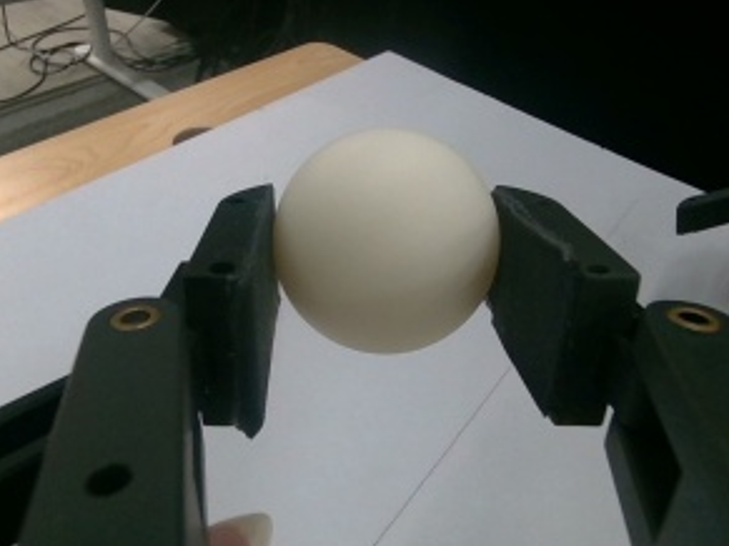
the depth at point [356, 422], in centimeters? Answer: 27.4 cm
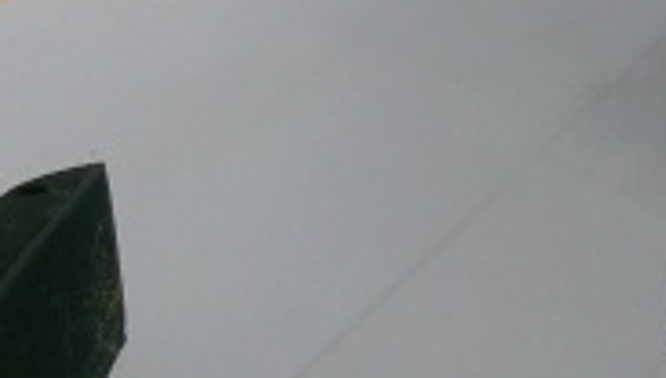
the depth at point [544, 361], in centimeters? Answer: 26.3 cm
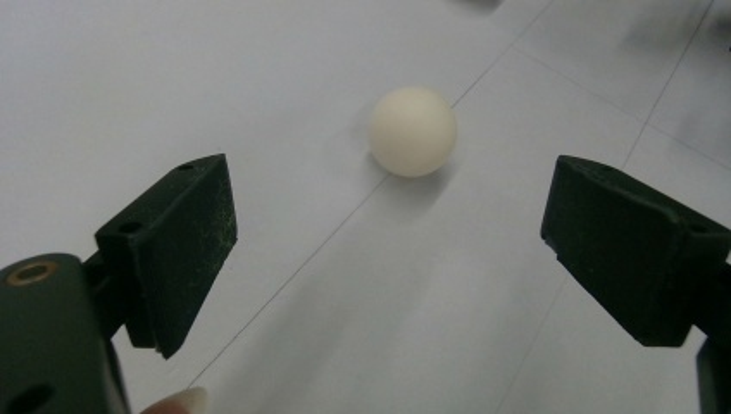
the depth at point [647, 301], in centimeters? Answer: 6.9 cm
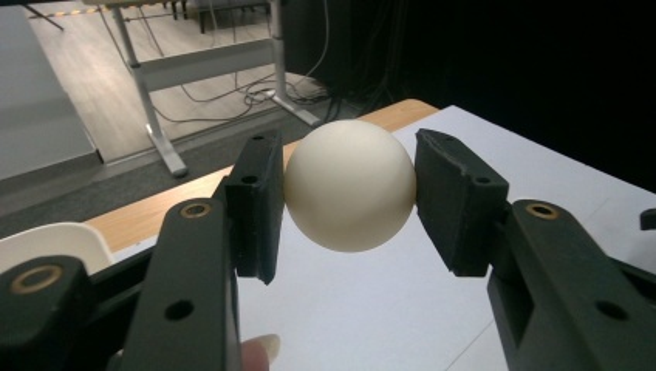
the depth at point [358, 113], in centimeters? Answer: 211.5 cm
